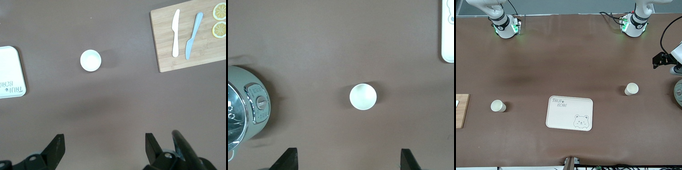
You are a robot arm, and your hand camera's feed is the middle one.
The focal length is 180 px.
| lateral and vertical gripper move to the cup at (363, 96) (centimeters) | right: 2.0; up: 1.2 |
| approach-axis distance from the jaw tips to the cup at (363, 96) (centimeters) | 39.1 |
